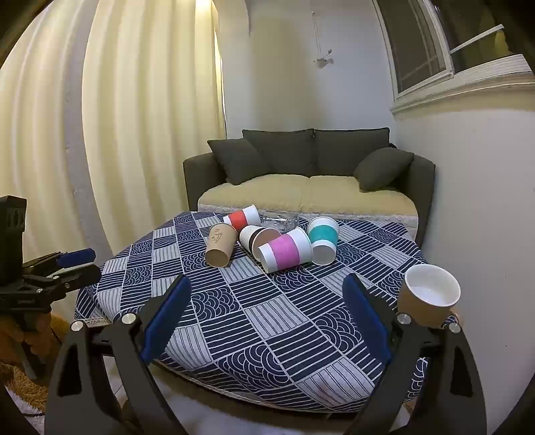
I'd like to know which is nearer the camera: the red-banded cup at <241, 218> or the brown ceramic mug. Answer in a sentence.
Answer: I'd say the brown ceramic mug.
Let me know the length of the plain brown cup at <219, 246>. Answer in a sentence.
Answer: I'd guess 10.0 centimeters.
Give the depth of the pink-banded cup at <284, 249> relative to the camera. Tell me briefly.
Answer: 37.2 centimeters from the camera.
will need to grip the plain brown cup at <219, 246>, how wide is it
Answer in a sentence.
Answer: It's about 5.8 centimeters across.
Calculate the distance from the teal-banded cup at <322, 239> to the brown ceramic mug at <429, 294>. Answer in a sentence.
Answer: My estimate is 22.9 centimeters.
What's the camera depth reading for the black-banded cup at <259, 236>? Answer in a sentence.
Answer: Its depth is about 40.1 centimeters.
